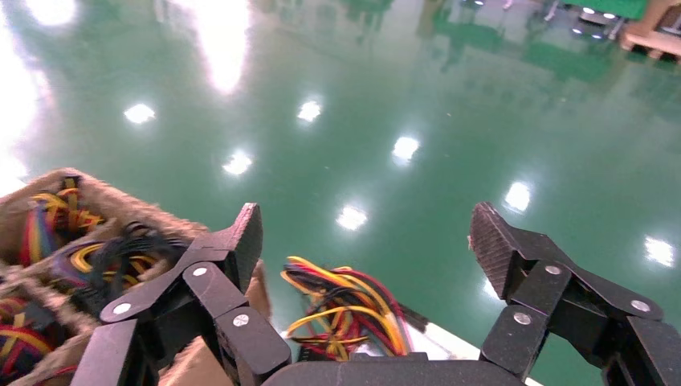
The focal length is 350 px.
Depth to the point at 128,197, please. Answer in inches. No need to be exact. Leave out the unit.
14
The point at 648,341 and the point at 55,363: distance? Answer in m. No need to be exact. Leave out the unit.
0.35
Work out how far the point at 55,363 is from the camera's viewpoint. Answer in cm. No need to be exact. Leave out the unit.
26
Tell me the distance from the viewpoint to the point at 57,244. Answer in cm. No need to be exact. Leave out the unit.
33
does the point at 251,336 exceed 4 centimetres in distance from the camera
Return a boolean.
true
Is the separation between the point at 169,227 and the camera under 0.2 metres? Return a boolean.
false
